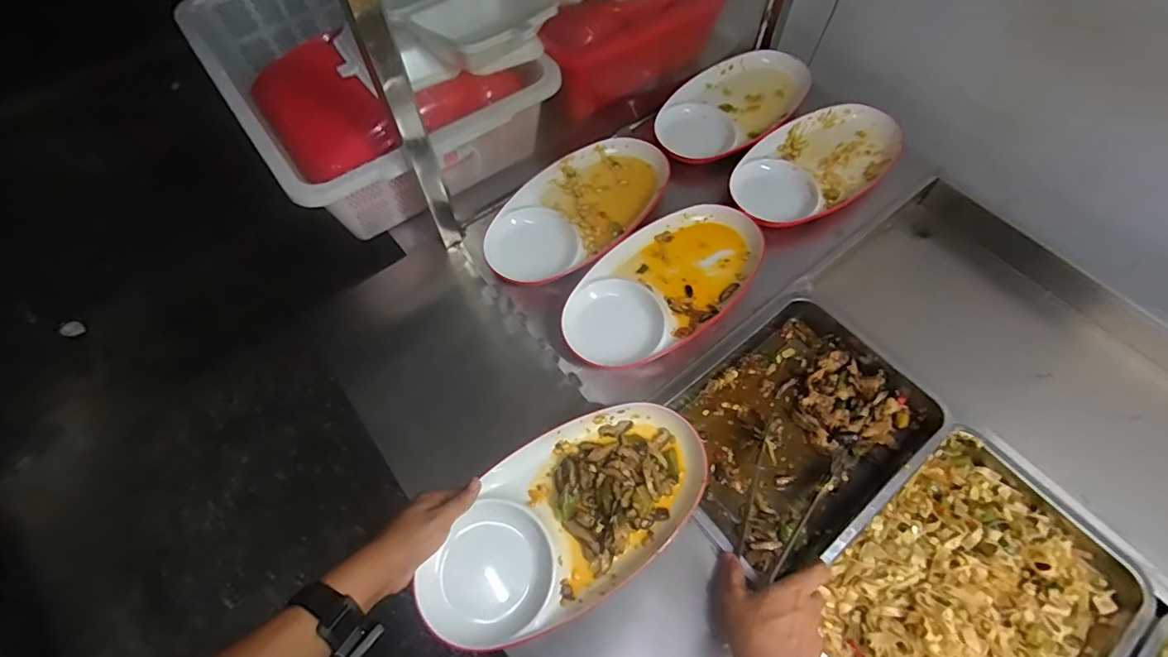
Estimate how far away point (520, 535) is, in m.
0.55
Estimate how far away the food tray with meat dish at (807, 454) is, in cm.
67.7
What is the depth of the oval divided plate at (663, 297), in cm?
74.3
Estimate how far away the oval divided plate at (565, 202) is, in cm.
82.0
